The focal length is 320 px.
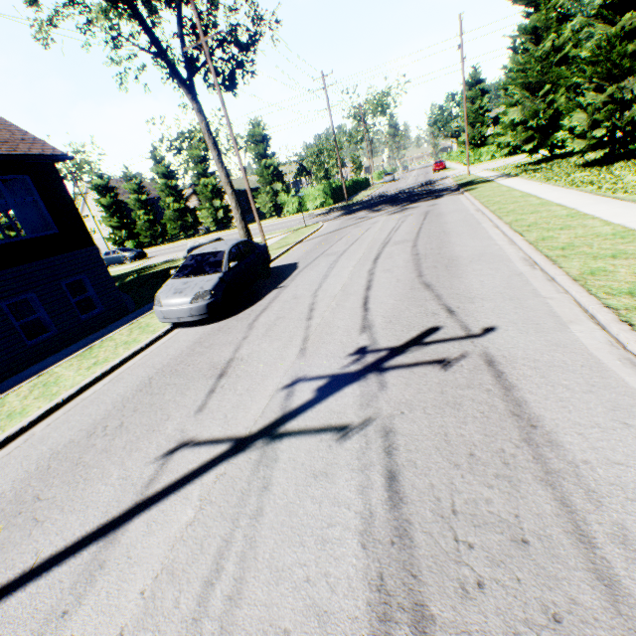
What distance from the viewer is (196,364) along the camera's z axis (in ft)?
20.5

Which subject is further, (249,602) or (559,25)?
(559,25)

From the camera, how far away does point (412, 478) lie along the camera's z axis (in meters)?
2.86

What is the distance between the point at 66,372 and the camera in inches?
286

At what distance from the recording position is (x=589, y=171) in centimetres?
1559

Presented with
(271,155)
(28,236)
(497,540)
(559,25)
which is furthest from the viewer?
(271,155)

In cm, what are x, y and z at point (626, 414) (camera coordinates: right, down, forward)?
(285, 90, 294)

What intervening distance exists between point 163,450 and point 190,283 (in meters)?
5.27

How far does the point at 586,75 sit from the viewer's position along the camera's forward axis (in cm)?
1518

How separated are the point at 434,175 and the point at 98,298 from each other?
44.1 meters

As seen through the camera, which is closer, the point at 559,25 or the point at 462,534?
the point at 462,534

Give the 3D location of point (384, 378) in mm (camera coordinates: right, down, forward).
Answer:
(905, 823, 4355)

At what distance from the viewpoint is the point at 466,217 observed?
1304 cm

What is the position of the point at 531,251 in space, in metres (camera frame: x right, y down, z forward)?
(4.83, -1.50, 7.20)

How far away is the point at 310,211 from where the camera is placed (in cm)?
3584

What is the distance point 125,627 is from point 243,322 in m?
5.89

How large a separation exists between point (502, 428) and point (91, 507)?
14.5 ft

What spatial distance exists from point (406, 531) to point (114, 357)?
7373 mm

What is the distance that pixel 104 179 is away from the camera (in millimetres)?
45406

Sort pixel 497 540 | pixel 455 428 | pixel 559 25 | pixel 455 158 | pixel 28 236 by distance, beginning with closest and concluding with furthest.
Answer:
1. pixel 497 540
2. pixel 455 428
3. pixel 28 236
4. pixel 559 25
5. pixel 455 158

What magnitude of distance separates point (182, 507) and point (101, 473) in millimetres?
1540

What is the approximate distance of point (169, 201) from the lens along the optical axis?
4112 centimetres

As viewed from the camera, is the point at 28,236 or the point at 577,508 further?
the point at 28,236
